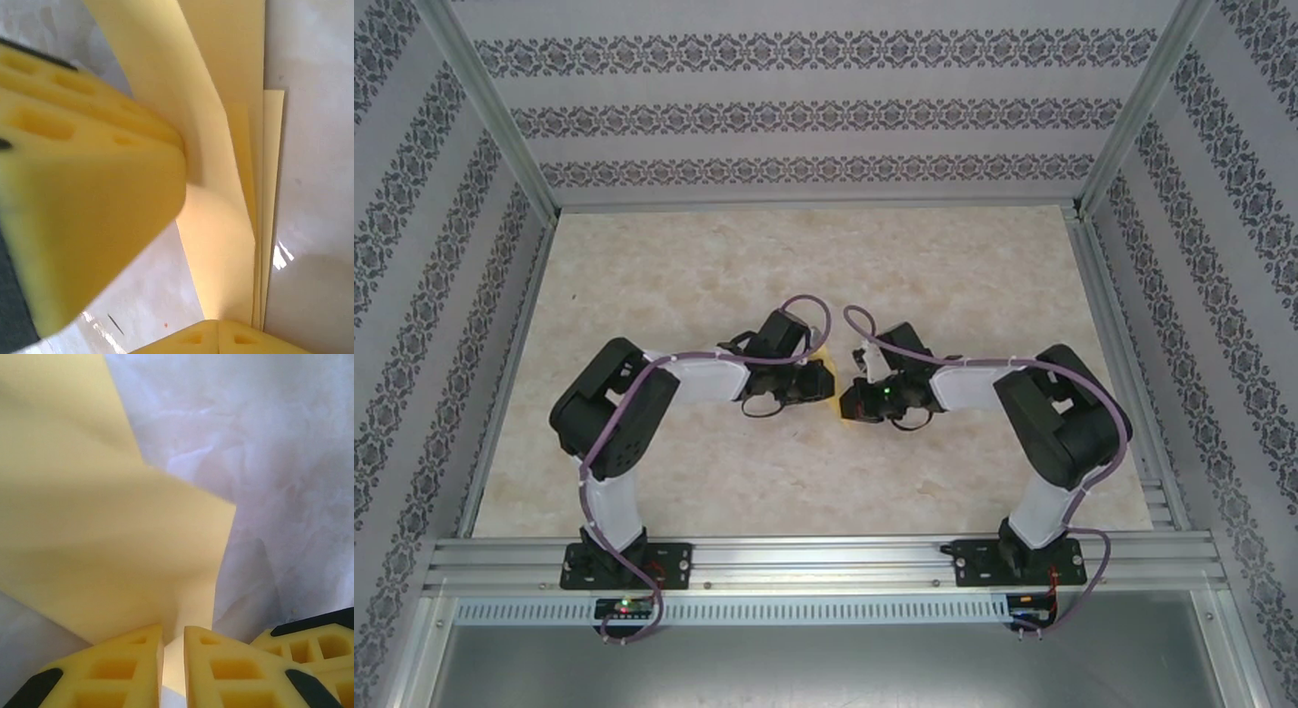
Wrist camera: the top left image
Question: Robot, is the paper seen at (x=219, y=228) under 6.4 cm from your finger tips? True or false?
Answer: true

